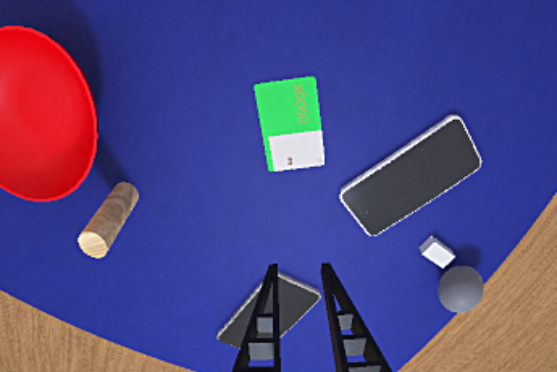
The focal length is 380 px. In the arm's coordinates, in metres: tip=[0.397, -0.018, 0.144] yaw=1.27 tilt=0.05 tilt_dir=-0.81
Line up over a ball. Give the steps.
Ball: pixel (460, 288)
Going straight down, the gripper lands at: (289, 110)
Error right in the picture ≈ 0.193 m
Error up in the picture ≈ -0.184 m
Picture right, in the arm's axes = (cos(yaw), sin(yaw)) = (cos(1.27), sin(1.27)) = (0.296, 0.955)
Picture up, in the arm's axes = (-sin(yaw), cos(yaw)) = (-0.955, 0.296)
Move = error right · picture right + error up · picture up = 0.193 · (0.296, 0.955) + (-0.184) · (-0.955, 0.296) = (0.233, 0.130) m
Target = tip + move = (0.397, -0.018) + (0.233, 0.130) = (0.630, 0.112) m
Length of the move = √(0.233² + 0.130²) = 0.267 m
Lined up before the move (within 0.02 m)? 0.267 ≥ 0.02, so no
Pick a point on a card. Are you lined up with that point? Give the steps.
Card: pixel (291, 123)
Going straight down, the gripper lands at: (289, 110)
Error right in the picture ≈ 0.002 m
Error up in the picture ≈ -0.013 m
Picture right, in the arm's axes = (cos(yaw), sin(yaw)) = (cos(1.27), sin(1.27)) = (0.296, 0.955)
Picture up, in the arm's axes = (-sin(yaw), cos(yaw)) = (-0.955, 0.296)
Move = error right · picture right + error up · picture up = 0.002 · (0.296, 0.955) + (-0.013) · (-0.955, 0.296) = (0.013, -0.002) m
Target = tip + move = (0.397, -0.018) + (0.013, -0.002) = (0.410, -0.020) m
Length of the move = √(0.013² + (-0.002)²) = 0.013 m
Lined up (within 0.02 m)? 0.013 < 0.02, so yes
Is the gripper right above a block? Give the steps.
Block: pixel (436, 251)
Going straight down, the gripper lands at: (289, 110)
Error right in the picture ≈ 0.166 m
Error up in the picture ≈ -0.155 m
Picture right, in the arm's axes = (cos(yaw), sin(yaw)) = (cos(1.27), sin(1.27)) = (0.296, 0.955)
Picture up, in the arm's axes = (-sin(yaw), cos(yaw)) = (-0.955, 0.296)
Move = error right · picture right + error up · picture up = 0.166 · (0.296, 0.955) + (-0.155) · (-0.955, 0.296) = (0.197, 0.113) m
Target = tip + move = (0.397, -0.018) + (0.197, 0.113) = (0.594, 0.095) m
Length of the move = √(0.197² + 0.113²) = 0.227 m
Lined up (within 0.02 m)? 0.227 ≥ 0.02, so no
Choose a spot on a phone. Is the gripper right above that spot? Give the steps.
Phone: pixel (412, 177)
Going straight down, the gripper lands at: (289, 110)
Error right in the picture ≈ 0.121 m
Error up in the picture ≈ -0.063 m
Picture right, in the arm's axes = (cos(yaw), sin(yaw)) = (cos(1.27), sin(1.27)) = (0.296, 0.955)
Picture up, in the arm's axes = (-sin(yaw), cos(yaw)) = (-0.955, 0.296)
Move = error right · picture right + error up · picture up = 0.121 · (0.296, 0.955) + (-0.063) · (-0.955, 0.296) = (0.096, 0.097) m
Target = tip + move = (0.397, -0.018) + (0.096, 0.097) = (0.493, 0.079) m
Length of the move = √(0.096² + 0.097²) = 0.136 m
Lined up (within 0.02 m)? 0.136 ≥ 0.02, so no
